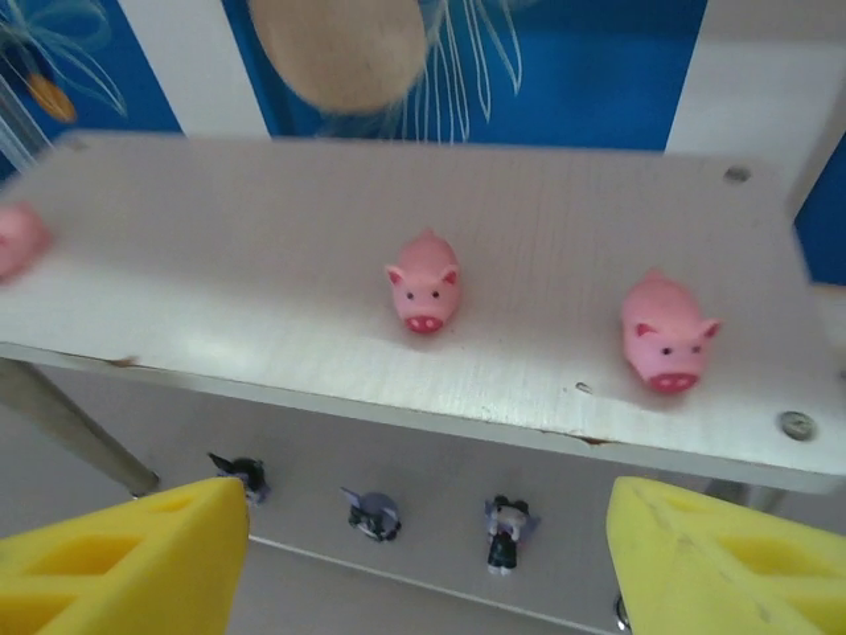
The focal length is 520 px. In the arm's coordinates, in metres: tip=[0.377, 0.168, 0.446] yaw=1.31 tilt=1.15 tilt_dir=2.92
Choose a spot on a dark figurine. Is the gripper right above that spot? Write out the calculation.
Dark figurine: at (512, 525)
Spot straight below the gripper: (451, 605)
Offset right in the image: about 0.041 m
Offset up in the image: about 0.101 m
Image right, in the arm's axes = (cos(yaw), sin(yaw)) = (cos(1.31), sin(1.31)) = (0.258, 0.966)
Image up, in the arm's axes = (-sin(yaw), cos(yaw)) = (-0.966, 0.258)
Move = offset right * image right + offset up * image up = 0.041 * (0.258, 0.966) + 0.101 * (-0.966, 0.258) = (-0.087, 0.066) m
Goal = tip + move = (0.377, 0.168) + (-0.087, 0.066) = (0.290, 0.234) m
Length of the move = sqrt((-0.087)^2 + 0.066^2) = 0.109 m
Lined up (within 0.02 m)? 0.109 >= 0.02, so no
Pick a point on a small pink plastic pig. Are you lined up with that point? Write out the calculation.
Small pink plastic pig: at (668, 334)
Spot straight below the gripper: (451, 605)
Offset right in the image: about 0.085 m
Offset up in the image: about 0.087 m
Image right, in the arm's axes = (cos(yaw), sin(yaw)) = (cos(1.31), sin(1.31)) = (0.258, 0.966)
Image up, in the arm's axes = (-sin(yaw), cos(yaw)) = (-0.966, 0.258)
Move = offset right * image right + offset up * image up = 0.085 * (0.258, 0.966) + 0.087 * (-0.966, 0.258) = (-0.062, 0.105) m
Goal = tip + move = (0.377, 0.168) + (-0.062, 0.105) = (0.315, 0.273) m
Length of the move = sqrt((-0.062)^2 + 0.105^2) = 0.122 m
Lined up (within 0.02 m)? 0.122 >= 0.02, so no
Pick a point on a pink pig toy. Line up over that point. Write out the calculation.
Pink pig toy: at (24, 237)
Spot straight below the gripper: (451, 605)
Offset right in the image: about -0.244 m
Offset up in the image: about 0.193 m
Image right, in the arm's axes = (cos(yaw), sin(yaw)) = (cos(1.31), sin(1.31)) = (0.258, 0.966)
Image up, in the arm's axes = (-sin(yaw), cos(yaw)) = (-0.966, 0.258)
Move = offset right * image right + offset up * image up = -0.244 * (0.258, 0.966) + 0.193 * (-0.966, 0.258) = (-0.249, -0.186) m
Goal = tip + move = (0.377, 0.168) + (-0.249, -0.186) = (0.128, -0.018) m
Length of the move = sqrt((-0.249)^2 + (-0.186)^2) = 0.311 m
Lined up before the move (within 0.02 m)? 0.311 >= 0.02, so no
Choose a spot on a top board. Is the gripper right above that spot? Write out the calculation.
Top board: at (216, 265)
Spot straight below the gripper: (451, 605)
Offset right in the image: about -0.126 m
Offset up in the image: about 0.171 m
Image right, in the arm's axes = (cos(yaw), sin(yaw)) = (cos(1.31), sin(1.31)) = (0.258, 0.966)
Image up, in the arm's axes = (-sin(yaw), cos(yaw)) = (-0.966, 0.258)
Move = offset right * image right + offset up * image up = -0.126 * (0.258, 0.966) + 0.171 * (-0.966, 0.258) = (-0.198, -0.078) m
Goal = tip + move = (0.377, 0.168) + (-0.198, -0.078) = (0.179, 0.090) m
Length of the move = sqrt((-0.198)^2 + (-0.078)^2) = 0.213 m
Lined up (within 0.02 m)? 0.213 >= 0.02, so no
